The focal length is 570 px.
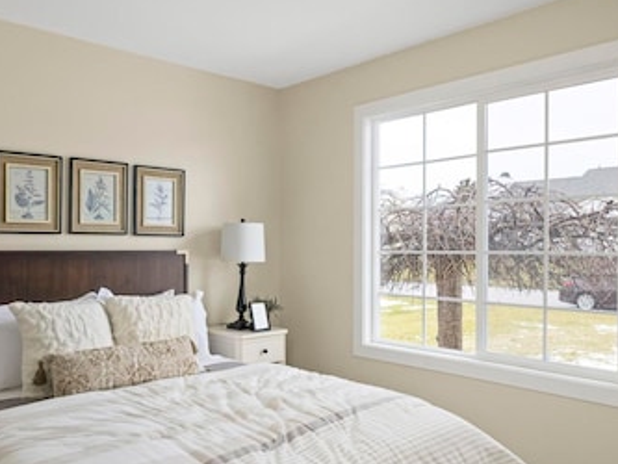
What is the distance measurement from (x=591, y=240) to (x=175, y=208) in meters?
2.47

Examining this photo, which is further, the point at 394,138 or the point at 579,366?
the point at 394,138

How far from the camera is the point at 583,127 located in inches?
122

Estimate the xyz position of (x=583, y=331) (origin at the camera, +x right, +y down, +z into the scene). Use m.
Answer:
(1.38, 0.51, 3.05)

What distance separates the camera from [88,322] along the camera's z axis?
8.71 ft

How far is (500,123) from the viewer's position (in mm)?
3420

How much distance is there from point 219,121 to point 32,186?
1.46 metres

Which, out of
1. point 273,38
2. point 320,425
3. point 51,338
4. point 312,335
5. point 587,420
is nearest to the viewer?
point 320,425

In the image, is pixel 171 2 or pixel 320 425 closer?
pixel 320 425

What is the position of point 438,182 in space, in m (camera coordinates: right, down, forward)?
(0.80, -0.30, 3.70)

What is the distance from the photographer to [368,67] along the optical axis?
397 cm

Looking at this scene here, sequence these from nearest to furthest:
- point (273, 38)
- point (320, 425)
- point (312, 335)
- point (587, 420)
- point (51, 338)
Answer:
point (320, 425), point (51, 338), point (587, 420), point (273, 38), point (312, 335)

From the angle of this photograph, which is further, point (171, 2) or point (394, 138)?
point (394, 138)

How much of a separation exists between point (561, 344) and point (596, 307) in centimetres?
26

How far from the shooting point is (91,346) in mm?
2591

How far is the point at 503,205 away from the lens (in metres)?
3.38

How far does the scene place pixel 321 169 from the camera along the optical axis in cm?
425

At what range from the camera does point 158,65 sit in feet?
12.5

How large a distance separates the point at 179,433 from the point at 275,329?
85.1 inches

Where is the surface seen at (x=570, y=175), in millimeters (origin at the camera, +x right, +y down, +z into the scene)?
(1338, -288, 3127)

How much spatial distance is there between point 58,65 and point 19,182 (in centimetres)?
74

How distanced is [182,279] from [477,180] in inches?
76.9

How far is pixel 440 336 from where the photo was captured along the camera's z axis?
3.64m
